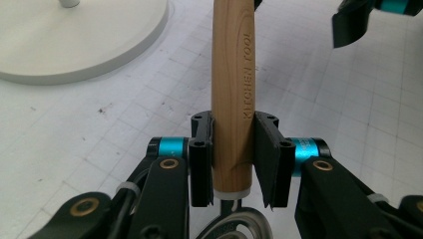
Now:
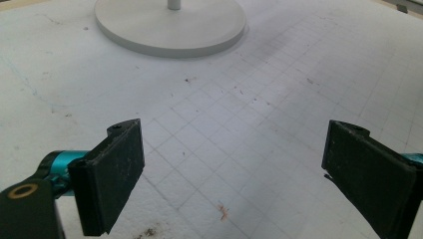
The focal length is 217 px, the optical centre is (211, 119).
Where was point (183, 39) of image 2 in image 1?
[86, 51]
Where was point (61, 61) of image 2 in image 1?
out of view
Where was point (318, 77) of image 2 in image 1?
[265, 58]
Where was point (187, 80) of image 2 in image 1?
[101, 110]
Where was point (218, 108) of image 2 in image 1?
[145, 140]
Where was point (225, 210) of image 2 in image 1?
out of view
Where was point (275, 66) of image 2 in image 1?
[211, 56]
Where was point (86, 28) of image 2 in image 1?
out of view
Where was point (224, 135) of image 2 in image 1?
hidden
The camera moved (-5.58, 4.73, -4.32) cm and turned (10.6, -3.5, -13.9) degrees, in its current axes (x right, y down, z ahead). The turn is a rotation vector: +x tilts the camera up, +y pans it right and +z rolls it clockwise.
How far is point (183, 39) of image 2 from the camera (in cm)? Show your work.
Match in image 1: (86, 51)
Lens distortion: small
Without the rotation = (86, 51) rotated by (-10.6, 3.5, 13.9) degrees = (122, 70)
Parallax in x = 122 − 183 = -61 px
Pixels from centre = 122 − 211 = -89 px
Depth = (focal length × move right − pixels from centre × move ahead) / parallax = (217 × (-5.58) − (-89) × (-4.32)) / (-61) = (-1210.86 − 384.48) / (-61) = -1595.34 / (-61) = 26.2 cm
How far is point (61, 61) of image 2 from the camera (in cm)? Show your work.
Match in image 1: out of view, so can't triangulate
Depth by eye ≈ 22.7 cm
